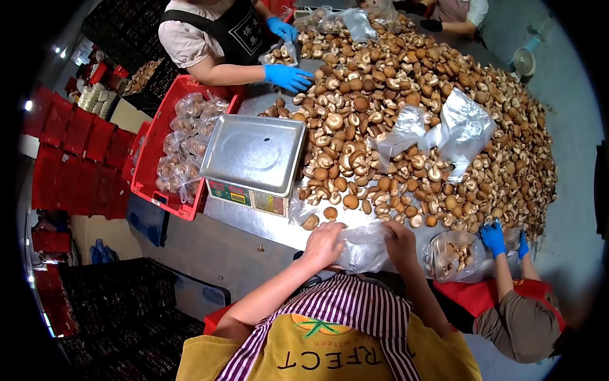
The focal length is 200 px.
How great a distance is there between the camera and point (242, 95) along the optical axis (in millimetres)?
741

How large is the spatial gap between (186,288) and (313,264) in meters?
1.622

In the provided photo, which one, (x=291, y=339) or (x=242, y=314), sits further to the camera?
(x=242, y=314)

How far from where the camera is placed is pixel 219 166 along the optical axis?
0.615 metres

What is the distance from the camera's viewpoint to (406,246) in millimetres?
380

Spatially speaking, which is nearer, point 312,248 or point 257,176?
point 312,248

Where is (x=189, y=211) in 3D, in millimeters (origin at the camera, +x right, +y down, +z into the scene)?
(-482, 83, 656)

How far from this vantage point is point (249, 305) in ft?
1.208

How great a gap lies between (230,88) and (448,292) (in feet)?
4.540

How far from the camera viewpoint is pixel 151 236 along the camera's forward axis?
1.512m

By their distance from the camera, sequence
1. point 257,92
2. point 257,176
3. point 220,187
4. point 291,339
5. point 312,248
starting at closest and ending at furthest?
1. point 291,339
2. point 312,248
3. point 257,176
4. point 220,187
5. point 257,92

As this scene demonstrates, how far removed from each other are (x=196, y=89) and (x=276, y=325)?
101.7 centimetres

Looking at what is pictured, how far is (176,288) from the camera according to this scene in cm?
132.4

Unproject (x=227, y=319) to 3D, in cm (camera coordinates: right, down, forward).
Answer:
(-17.8, 27.2, 31.7)

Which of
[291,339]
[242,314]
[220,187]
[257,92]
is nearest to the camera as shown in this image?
[291,339]

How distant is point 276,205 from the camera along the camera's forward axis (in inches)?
24.81

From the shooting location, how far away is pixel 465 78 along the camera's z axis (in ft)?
1.370

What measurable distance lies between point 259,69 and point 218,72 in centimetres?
14.9

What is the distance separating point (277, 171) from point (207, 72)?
0.439m

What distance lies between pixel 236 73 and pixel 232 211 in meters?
0.508

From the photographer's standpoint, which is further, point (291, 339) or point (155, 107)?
point (155, 107)

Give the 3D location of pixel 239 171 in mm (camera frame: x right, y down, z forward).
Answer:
(-238, -62, 603)

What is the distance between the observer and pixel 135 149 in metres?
1.338
